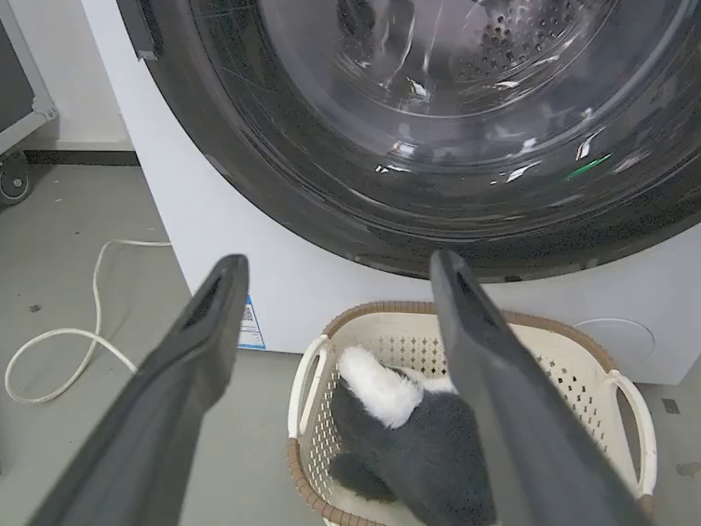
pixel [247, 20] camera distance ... 0.345 meters.
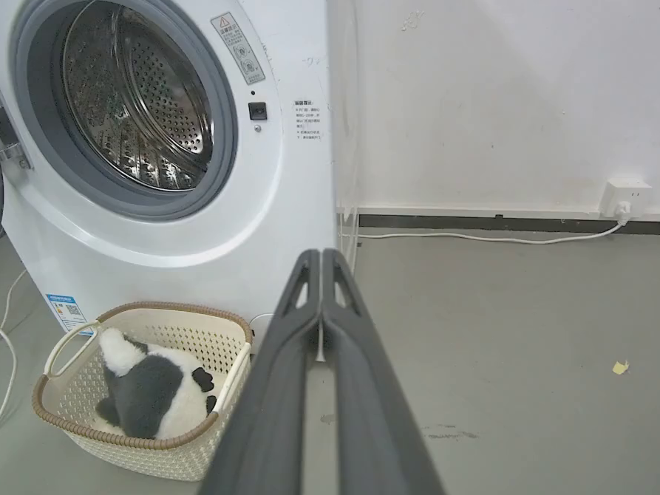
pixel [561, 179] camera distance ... 0.963 meters.
